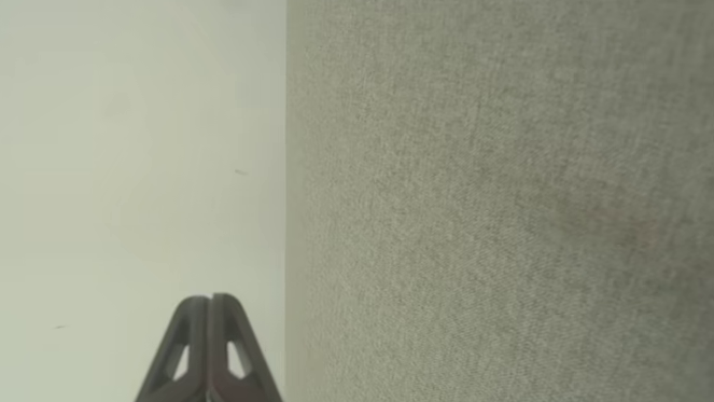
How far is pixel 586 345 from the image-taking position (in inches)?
4.39

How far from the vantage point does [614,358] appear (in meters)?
0.108

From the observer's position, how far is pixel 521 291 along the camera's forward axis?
123mm

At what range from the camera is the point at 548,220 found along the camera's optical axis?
118mm

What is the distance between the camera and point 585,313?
112 mm

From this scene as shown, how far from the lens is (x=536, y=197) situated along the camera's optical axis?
0.394 feet

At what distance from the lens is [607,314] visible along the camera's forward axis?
4.33 inches

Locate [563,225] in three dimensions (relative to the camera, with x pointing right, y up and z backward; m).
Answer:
(0.039, -0.006, -0.117)

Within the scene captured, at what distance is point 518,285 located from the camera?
0.407ft

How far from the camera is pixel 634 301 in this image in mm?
109
